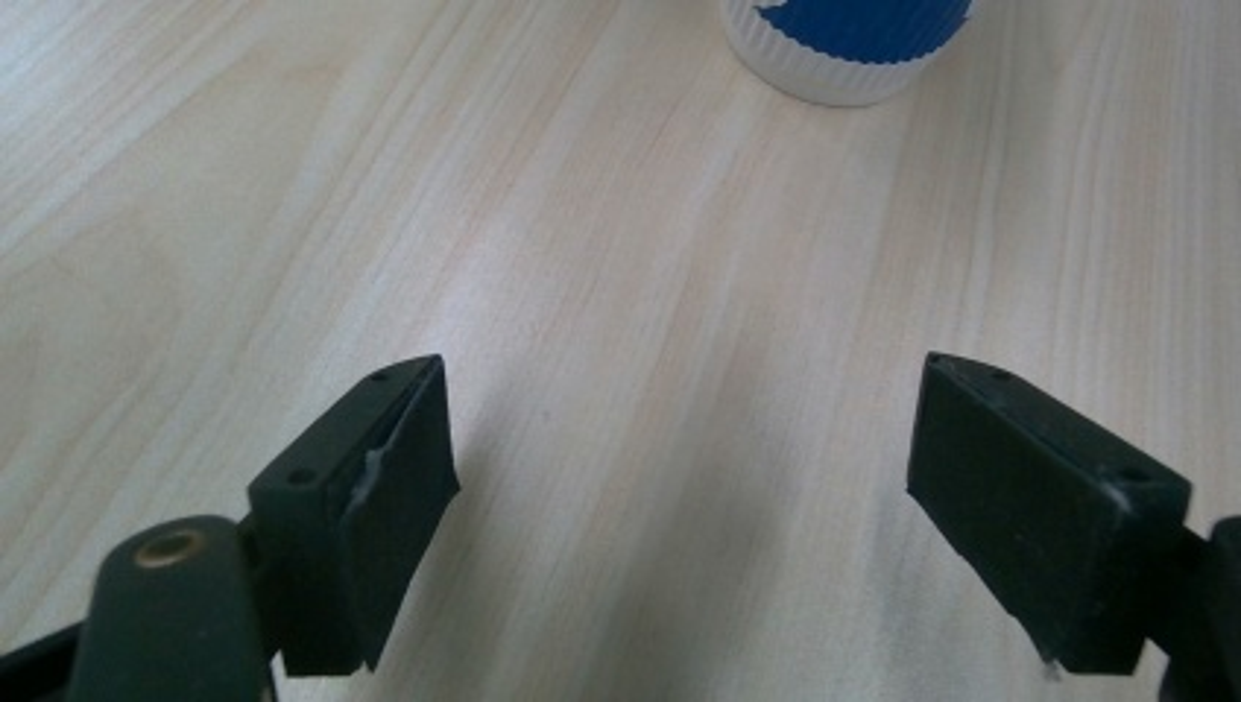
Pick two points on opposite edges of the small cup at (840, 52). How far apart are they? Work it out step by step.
Real size ≈ 4.7 cm
Edge pixels: (739, 52), (938, 52)
Size in pixels = 938 - 739 = 199 px
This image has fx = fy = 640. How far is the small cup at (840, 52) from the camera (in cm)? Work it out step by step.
Depth = focal length × real size / size in pixels = 640 × 4.7 / 199 = 15.1 cm
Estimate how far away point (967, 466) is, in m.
0.082
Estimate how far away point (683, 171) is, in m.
0.150
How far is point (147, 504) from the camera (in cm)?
10.8
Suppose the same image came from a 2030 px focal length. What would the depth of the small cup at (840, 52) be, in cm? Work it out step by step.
Depth = focal length × real size / size in pixels = 2030 × 4.7 / 199 = 47.9 cm
